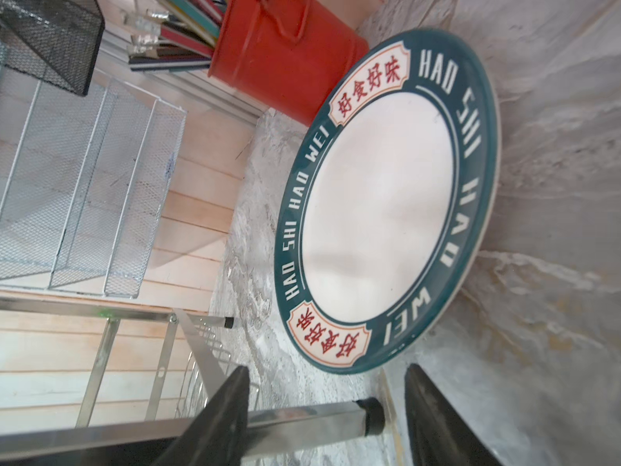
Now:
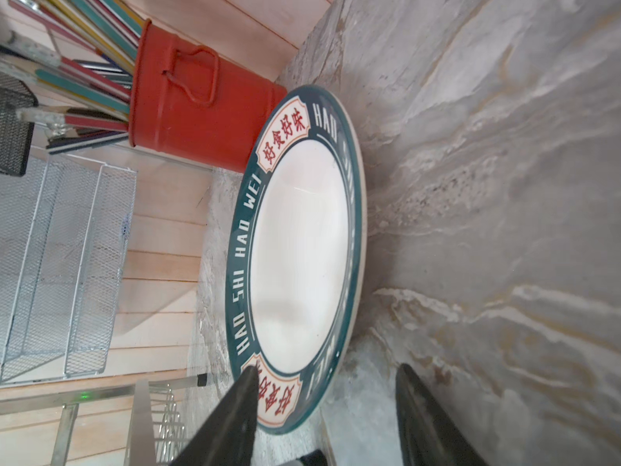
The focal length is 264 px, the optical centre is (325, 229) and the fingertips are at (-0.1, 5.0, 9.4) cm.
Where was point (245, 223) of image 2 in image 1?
[304, 175]
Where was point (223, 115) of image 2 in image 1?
[304, 57]
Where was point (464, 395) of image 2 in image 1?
[587, 363]
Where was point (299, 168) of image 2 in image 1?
[379, 124]
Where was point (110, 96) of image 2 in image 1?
[205, 14]
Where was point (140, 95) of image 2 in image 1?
[231, 20]
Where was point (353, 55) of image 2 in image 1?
[471, 3]
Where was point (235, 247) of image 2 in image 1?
[290, 198]
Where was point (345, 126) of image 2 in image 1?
[478, 71]
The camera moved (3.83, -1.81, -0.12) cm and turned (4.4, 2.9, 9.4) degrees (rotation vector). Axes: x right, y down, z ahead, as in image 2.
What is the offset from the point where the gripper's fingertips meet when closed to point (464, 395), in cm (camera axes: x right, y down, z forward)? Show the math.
In image 1: (587, 363)
Lens distortion: small
Without the rotation = (587, 363) rotated by (-4.4, -2.9, -9.4) degrees = (590, 338)
Parallax in x = 590 - 464 = 126 px
Pixels from centre = 590 - 325 = 265 px
Depth = (focal length × move right - pixels from centre × move ahead) / parallax = (264 × 3.83 - 265 × (-0.12)) / 126 = (1011.12 - (-31.8)) / 126 = 1042.92 / 126 = 8.3 cm
Right of the camera ≈ 4.4 cm
Down from the camera ≈ 4.9 cm
Offset = (right, down, depth) - fingertips = (4.4, 4.9, 8.3) - (-0.1, 5.0, 9.4) = (4.5, -0.1, -1.1) cm
If I closed now, would that point be between the fingertips? maybe
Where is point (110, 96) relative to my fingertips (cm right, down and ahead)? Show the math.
In image 1: (205, 14)
Lens distortion: small
Without the rotation = (205, 14) rotated by (-4.4, -2.9, -9.4) degrees = (164, 63)
Parallax in x = 164 - 110 = 54 px
Pixels from centre = 164 - 325 = -161 px
Depth = (focal length × move right - pixels from centre × move ahead) / parallax = (264 × 3.83 - (-161) × (-0.12)) / 54 = (1011.12 - 19.32) / 54 = 991.8 / 54 = 18.4 cm
Right of the camera ≈ -15.0 cm
Down from the camera ≈ -8.8 cm
Offset = (right, down, depth) - fingertips = (-15.0, -8.8, 18.4) - (-0.1, 5.0, 9.4) = (-14.9, -13.8, 9.0) cm
If I closed now, would that point be between the fingertips? no
